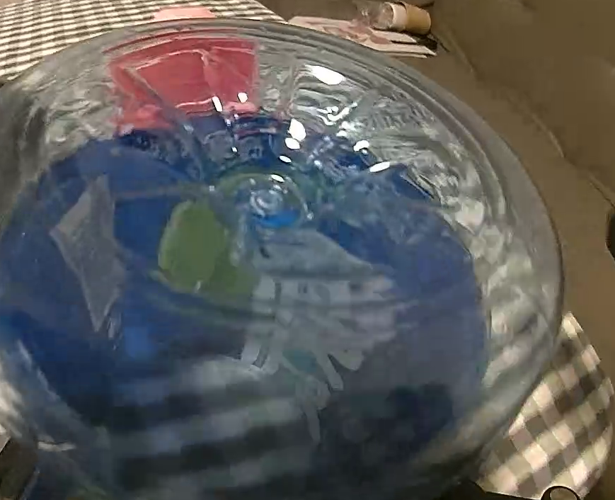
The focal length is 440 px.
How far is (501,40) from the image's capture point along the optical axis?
87.4 cm

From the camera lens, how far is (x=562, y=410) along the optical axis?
150mm

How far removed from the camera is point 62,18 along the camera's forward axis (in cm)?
31.9

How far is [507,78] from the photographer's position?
88.2cm

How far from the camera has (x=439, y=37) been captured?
1.034m

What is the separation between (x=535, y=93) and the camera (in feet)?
2.699

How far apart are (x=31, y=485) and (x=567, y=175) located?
89.0 cm

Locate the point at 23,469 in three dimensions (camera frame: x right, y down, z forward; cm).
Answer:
(-5.5, 4.4, 6.6)

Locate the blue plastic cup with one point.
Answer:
[246, 282]

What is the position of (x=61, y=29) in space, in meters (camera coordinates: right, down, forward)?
(-0.200, -0.199, 0.301)

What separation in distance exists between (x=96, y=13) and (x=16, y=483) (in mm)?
407

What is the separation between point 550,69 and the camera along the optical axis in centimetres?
77.6

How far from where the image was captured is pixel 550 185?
0.677m
